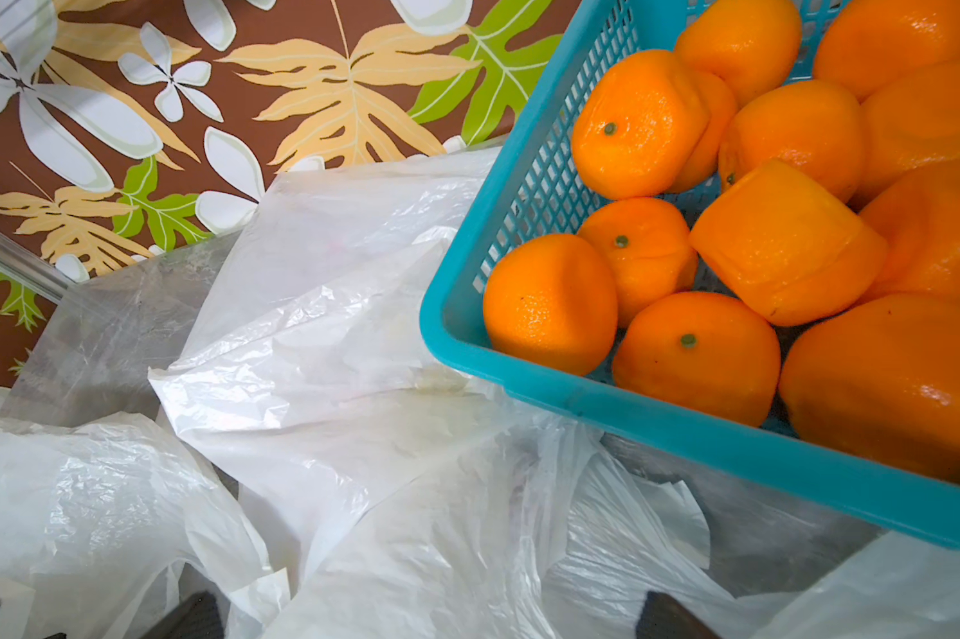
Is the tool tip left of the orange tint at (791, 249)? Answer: yes
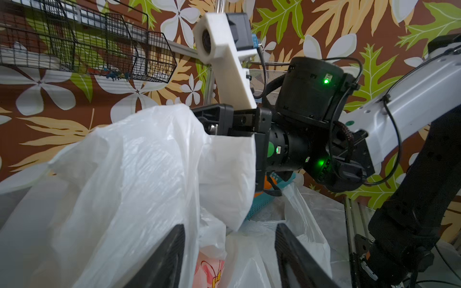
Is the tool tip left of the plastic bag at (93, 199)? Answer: no
